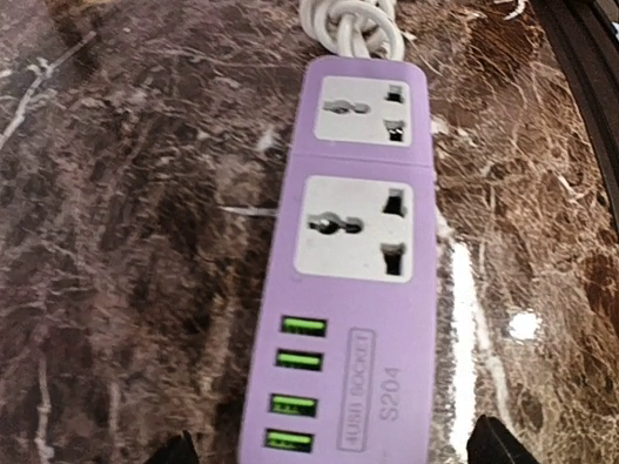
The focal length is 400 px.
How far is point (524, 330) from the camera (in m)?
0.135
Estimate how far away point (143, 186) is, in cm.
16.6
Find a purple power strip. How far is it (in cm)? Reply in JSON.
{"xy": [354, 449], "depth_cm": 9.1}
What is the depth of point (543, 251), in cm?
14.9
